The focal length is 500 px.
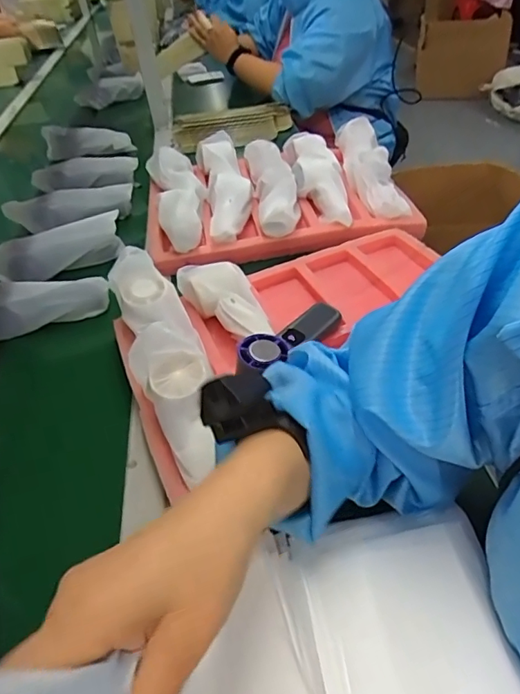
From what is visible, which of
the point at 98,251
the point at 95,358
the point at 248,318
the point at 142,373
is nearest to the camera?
the point at 142,373

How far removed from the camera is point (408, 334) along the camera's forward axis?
0.32 m

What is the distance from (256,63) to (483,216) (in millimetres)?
765

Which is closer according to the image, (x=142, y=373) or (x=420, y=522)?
(x=420, y=522)

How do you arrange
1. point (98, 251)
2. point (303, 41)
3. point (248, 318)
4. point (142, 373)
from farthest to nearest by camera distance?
point (303, 41), point (98, 251), point (248, 318), point (142, 373)

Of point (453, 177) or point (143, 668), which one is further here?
point (453, 177)

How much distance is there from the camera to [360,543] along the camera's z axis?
0.38 meters

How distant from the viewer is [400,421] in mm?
309

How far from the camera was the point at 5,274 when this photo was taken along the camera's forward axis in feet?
2.39

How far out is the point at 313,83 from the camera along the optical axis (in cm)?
122.1

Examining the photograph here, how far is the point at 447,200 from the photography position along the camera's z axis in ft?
4.64

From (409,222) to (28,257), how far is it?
565 millimetres

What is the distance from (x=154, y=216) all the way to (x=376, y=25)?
0.85m

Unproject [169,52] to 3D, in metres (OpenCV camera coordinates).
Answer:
(-0.222, -0.733, 1.251)

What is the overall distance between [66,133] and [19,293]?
1.789 feet

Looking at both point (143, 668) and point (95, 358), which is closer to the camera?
point (143, 668)

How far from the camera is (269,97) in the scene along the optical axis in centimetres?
126.4

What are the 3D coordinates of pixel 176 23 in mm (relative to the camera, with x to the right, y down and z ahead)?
(-314, -1230, 1912)

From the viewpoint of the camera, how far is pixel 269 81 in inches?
49.83

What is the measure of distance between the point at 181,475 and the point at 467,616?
0.25 metres

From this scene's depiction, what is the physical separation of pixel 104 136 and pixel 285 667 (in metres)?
1.05

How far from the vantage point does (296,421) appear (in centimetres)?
32.7

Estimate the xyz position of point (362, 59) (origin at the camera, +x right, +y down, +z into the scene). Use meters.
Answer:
(0.259, -0.723, 1.237)
